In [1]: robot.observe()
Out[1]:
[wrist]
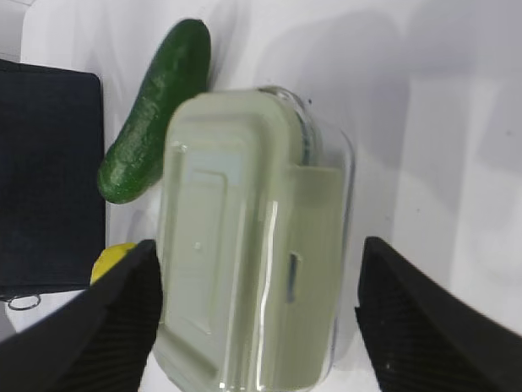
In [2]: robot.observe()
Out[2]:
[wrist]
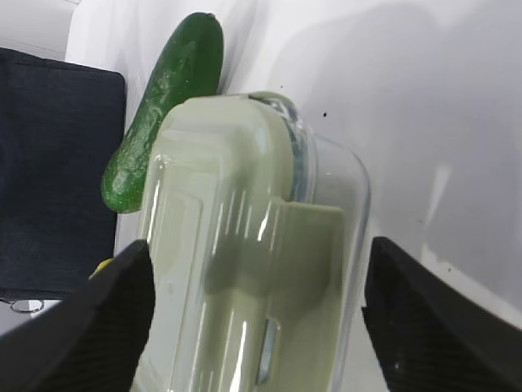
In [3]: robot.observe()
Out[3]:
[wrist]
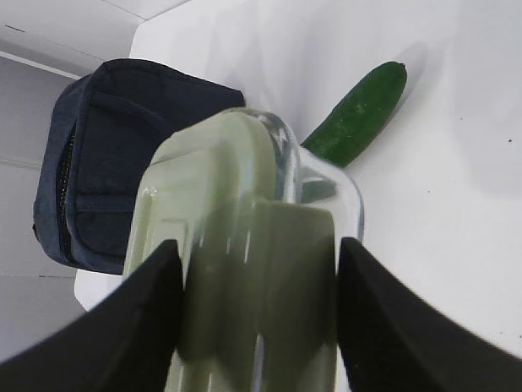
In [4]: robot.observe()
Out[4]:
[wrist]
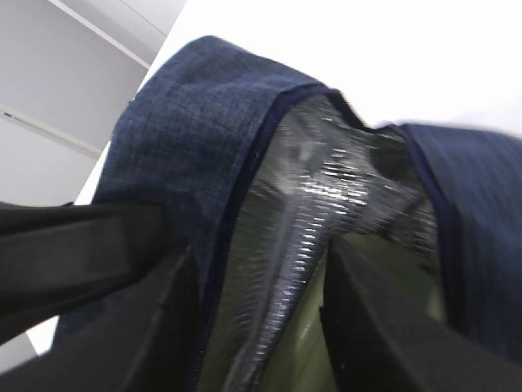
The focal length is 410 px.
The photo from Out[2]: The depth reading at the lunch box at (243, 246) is 123 millimetres.
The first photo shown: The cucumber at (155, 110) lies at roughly 283 millimetres from the camera.
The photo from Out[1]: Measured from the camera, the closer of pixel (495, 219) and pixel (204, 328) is pixel (495, 219).
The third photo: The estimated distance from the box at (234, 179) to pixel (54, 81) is 1535 millimetres.
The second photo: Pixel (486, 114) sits 128 millimetres from the camera.
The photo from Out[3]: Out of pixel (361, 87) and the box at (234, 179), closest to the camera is the box at (234, 179).
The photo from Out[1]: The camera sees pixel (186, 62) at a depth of 270 millimetres.
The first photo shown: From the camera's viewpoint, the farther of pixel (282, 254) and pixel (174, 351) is pixel (174, 351).
